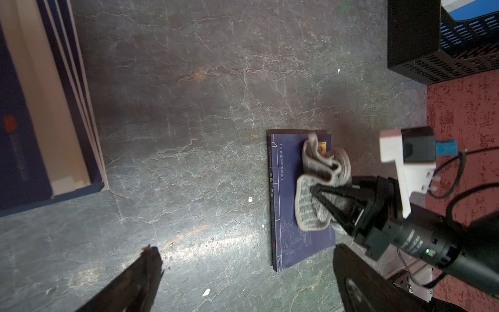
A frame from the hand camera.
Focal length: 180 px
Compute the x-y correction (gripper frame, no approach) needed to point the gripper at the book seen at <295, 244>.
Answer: Move the gripper 7.4 centimetres to the right and 14.8 centimetres down.
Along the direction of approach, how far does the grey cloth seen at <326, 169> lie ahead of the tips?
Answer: Approximately 14.3 centimetres.
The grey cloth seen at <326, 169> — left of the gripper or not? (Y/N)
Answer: N
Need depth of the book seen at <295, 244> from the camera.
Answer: Approximately 26.9 centimetres.
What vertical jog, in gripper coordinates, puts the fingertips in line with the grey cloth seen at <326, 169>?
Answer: It's 3.7 centimetres down in the gripper's frame.
